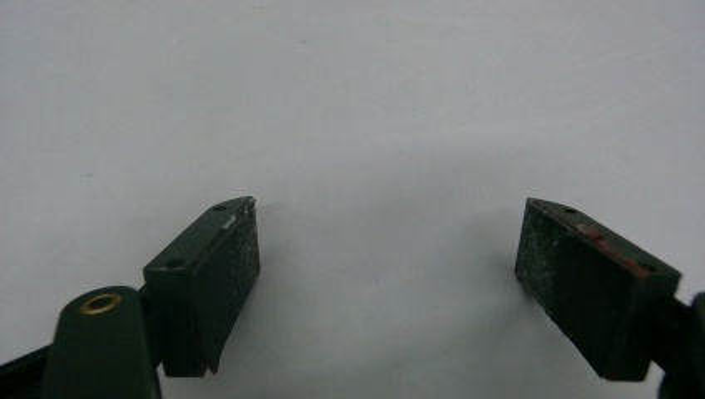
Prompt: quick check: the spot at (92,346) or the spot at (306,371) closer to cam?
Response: the spot at (92,346)

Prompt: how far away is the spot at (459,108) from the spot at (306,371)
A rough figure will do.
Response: 108 mm

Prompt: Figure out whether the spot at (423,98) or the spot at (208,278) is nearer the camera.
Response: the spot at (208,278)

